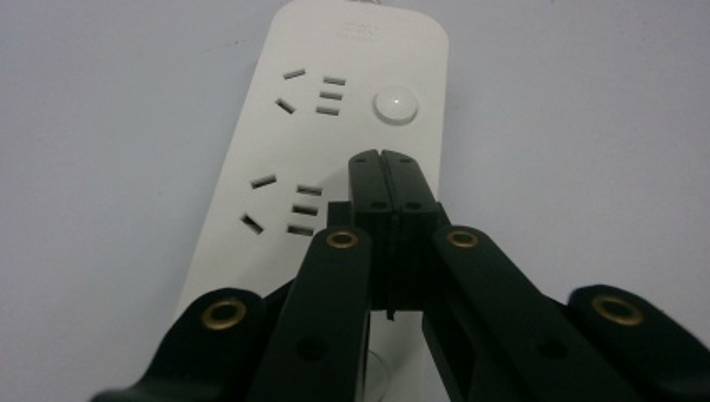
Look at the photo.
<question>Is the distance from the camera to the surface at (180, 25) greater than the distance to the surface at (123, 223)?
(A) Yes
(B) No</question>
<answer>A</answer>
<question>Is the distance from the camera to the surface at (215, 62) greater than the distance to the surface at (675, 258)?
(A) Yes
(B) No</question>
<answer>A</answer>
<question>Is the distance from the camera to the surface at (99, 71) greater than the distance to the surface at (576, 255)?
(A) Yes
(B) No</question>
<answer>A</answer>
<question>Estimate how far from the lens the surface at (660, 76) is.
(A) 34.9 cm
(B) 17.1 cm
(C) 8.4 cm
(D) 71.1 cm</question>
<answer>B</answer>
